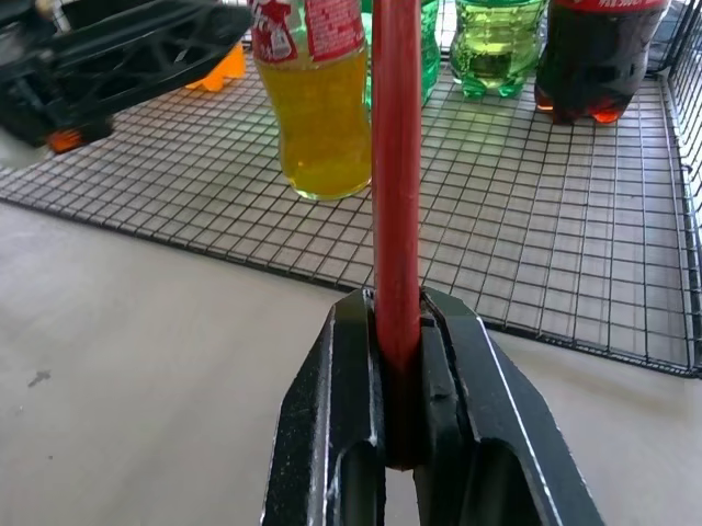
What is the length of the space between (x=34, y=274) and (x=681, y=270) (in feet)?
1.08

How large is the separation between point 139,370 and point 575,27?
0.30 meters

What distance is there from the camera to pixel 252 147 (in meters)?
0.31

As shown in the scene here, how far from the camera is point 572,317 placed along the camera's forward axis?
18.2 cm

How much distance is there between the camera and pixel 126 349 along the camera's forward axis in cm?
19.9

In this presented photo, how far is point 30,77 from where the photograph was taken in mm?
141

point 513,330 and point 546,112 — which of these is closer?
point 513,330

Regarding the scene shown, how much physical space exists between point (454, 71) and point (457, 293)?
0.651 feet

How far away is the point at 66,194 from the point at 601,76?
35.5 cm

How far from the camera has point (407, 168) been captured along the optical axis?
0.07 meters

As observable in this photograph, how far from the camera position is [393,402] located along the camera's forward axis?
0.225 ft

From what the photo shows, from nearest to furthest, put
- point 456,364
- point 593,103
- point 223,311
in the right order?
point 456,364, point 223,311, point 593,103

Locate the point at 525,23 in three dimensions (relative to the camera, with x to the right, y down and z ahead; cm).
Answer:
(11.7, -15.5, 27.8)

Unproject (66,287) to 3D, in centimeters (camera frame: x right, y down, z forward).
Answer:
(-15.1, 1.3, 23.4)

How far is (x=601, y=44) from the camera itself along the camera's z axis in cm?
25.2

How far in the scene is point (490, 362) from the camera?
67 millimetres

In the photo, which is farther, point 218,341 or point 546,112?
point 546,112

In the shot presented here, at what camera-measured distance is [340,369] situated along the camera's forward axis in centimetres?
6.5

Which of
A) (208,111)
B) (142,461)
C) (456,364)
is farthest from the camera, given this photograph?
(208,111)

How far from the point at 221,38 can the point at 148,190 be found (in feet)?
0.52

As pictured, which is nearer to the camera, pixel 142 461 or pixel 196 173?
pixel 142 461

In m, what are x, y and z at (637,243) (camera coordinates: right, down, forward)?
(0.139, -0.009, 0.205)

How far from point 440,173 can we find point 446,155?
0.073 feet
